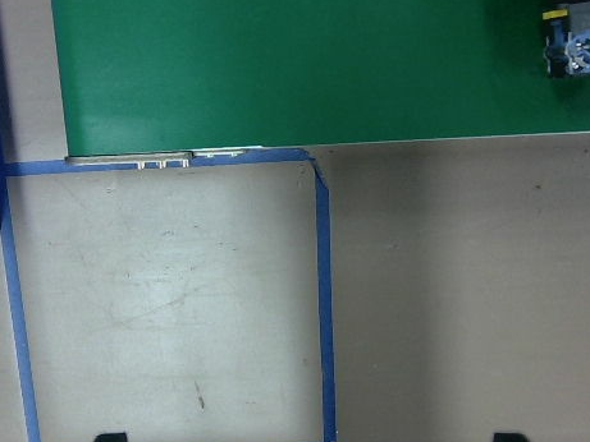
Looking through the camera, the spot at (494, 201) is about 45.1 centimetres away.
The spot at (580, 184) sits 45.1 centimetres from the camera.
Of the spot at (91, 109) and the spot at (566, 137), the more remote from the camera is the spot at (566, 137).
The spot at (301, 157) appears at a camera distance of 44.0 centimetres.
